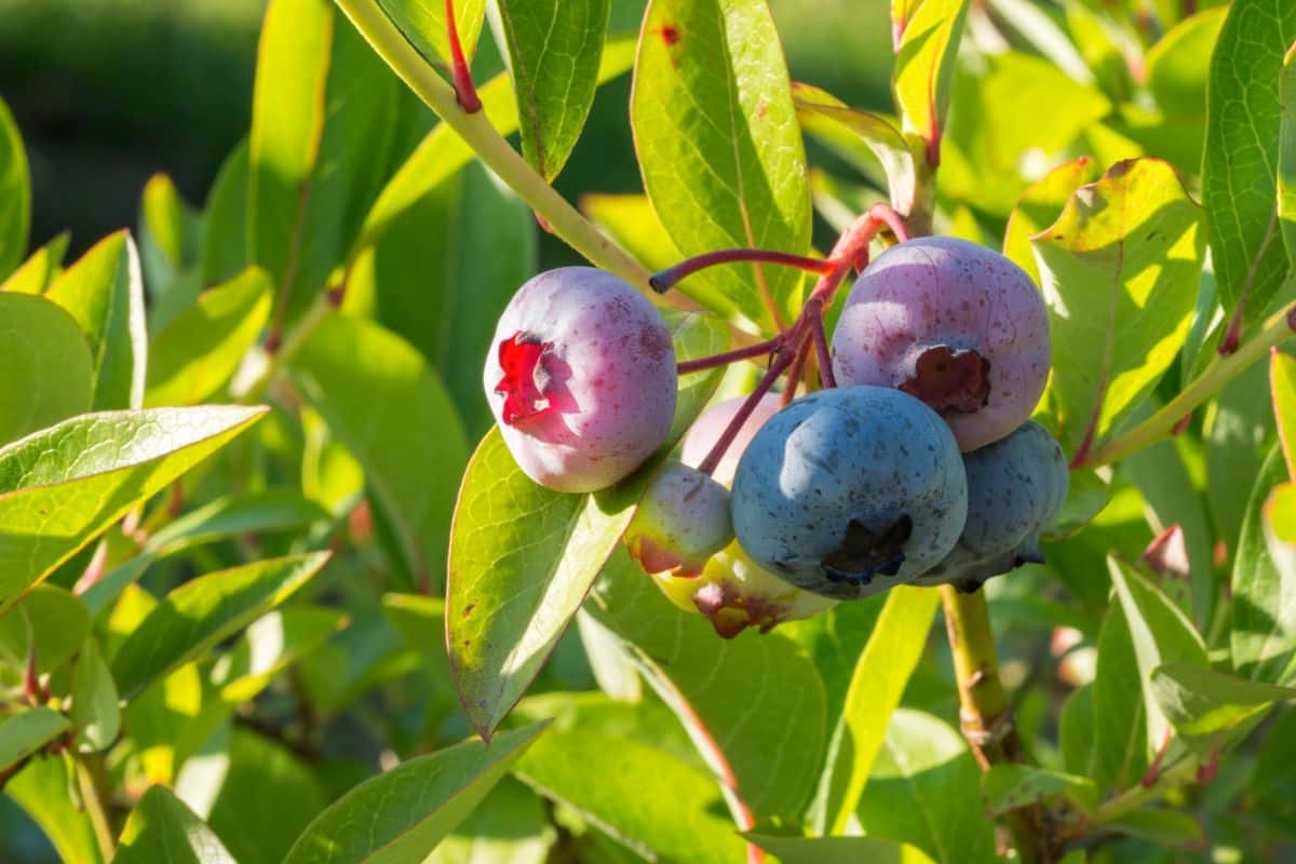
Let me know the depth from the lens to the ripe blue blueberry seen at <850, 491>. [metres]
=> Looks like 0.144 m.
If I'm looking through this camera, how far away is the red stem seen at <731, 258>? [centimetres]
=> Roughly 15.9 cm.
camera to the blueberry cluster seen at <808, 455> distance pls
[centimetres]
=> About 14.3 cm from the camera.
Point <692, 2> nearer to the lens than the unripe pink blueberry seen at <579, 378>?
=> nope
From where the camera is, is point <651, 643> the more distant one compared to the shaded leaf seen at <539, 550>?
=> yep
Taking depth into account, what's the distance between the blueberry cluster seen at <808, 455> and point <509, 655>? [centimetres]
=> Looks like 2.5 cm.
